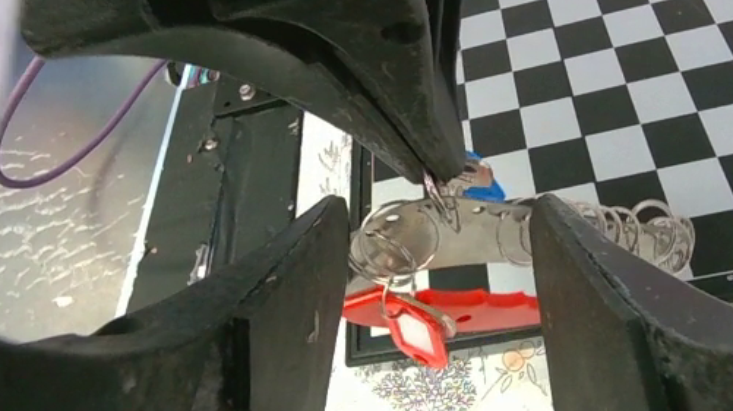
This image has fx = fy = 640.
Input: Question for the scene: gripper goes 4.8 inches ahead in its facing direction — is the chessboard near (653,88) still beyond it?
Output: yes
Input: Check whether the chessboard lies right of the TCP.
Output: yes
